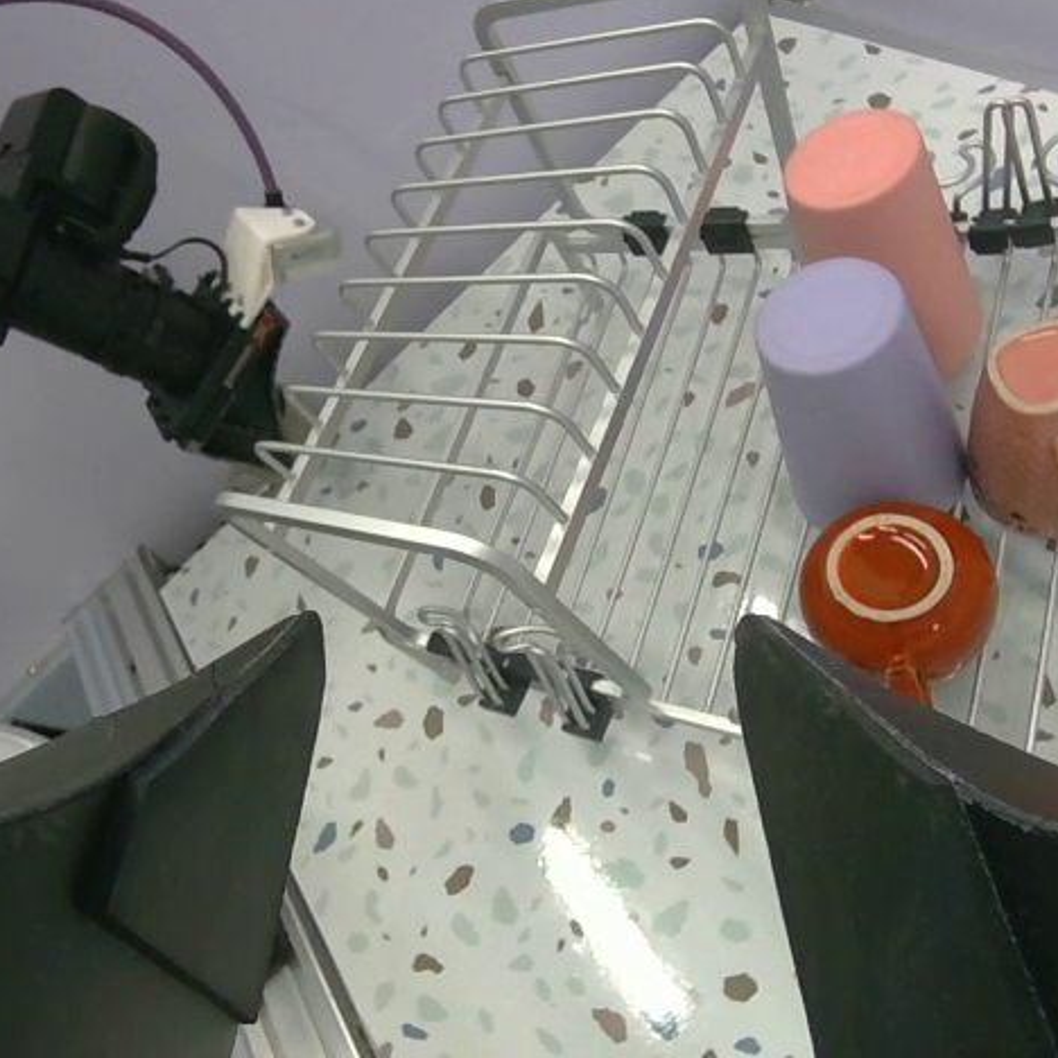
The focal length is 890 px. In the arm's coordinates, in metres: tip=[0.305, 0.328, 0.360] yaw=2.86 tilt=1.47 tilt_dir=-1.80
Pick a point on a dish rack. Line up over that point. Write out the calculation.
Dish rack: at (545, 498)
Where the gripper would land: (854, 933)
Gap right in the picture ~ -0.052 m
Gap up in the picture ~ 0.120 m
Picture right, in the arm's axes = (cos(yaw), sin(yaw)) = (cos(2.86), sin(2.86)) = (-0.961, 0.278)
Picture up, in the arm's axes = (-sin(yaw), cos(yaw)) = (-0.278, -0.961)
Move = gap right * picture right + gap up * picture up = -0.052 * (-0.961, 0.278) + 0.120 * (-0.278, -0.961) = (0.017, -0.130) m
New position = tip + move = (0.305, 0.328) + (0.017, -0.130) = (0.322, 0.198) m
Length of the move = sqrt(0.017**2 + (-0.130)**2) = 0.131 m
Lined up before the move (within 0.02 m)? 0.131 >= 0.02, so no
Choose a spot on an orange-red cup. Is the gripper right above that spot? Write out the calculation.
Orange-red cup: at (896, 582)
Where the gripper would land: (854, 933)
Gap right in the picture ~ 0.055 m
Gap up in the picture ~ 0.118 m
Picture right, in the arm's axes = (cos(yaw), sin(yaw)) = (cos(2.86), sin(2.86)) = (-0.961, 0.278)
Picture up, in the arm's axes = (-sin(yaw), cos(yaw)) = (-0.278, -0.961)
Move = gap right * picture right + gap up * picture up = 0.055 * (-0.961, 0.278) + 0.118 * (-0.278, -0.961) = (-0.086, -0.098) m
New position = tip + move = (0.305, 0.328) + (-0.086, -0.098) = (0.219, 0.230) m
Length of the move = sqrt((-0.086)**2 + (-0.098)**2) = 0.130 m
Lined up (within 0.02 m)? 0.130 >= 0.02, so no
